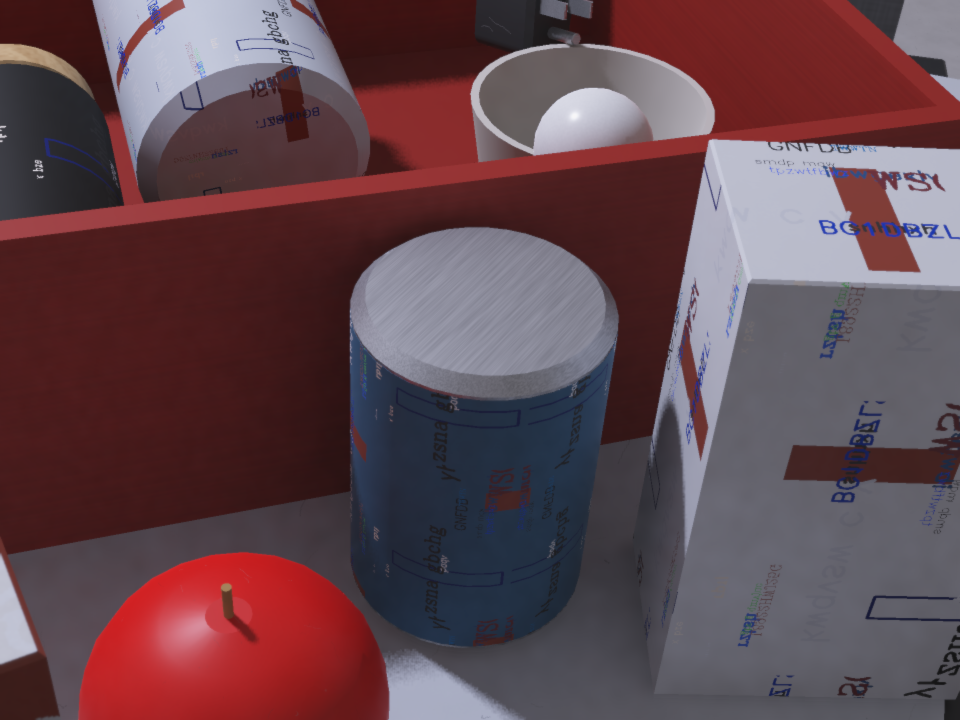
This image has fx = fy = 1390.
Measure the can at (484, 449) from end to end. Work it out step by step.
Real size ≈ 12.6 cm
Edges: (484, 228), (484, 647)
Apparent size = 647 − 228 = 419 px
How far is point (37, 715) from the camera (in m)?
0.173
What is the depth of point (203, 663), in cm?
32.9
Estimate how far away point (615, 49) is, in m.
0.544
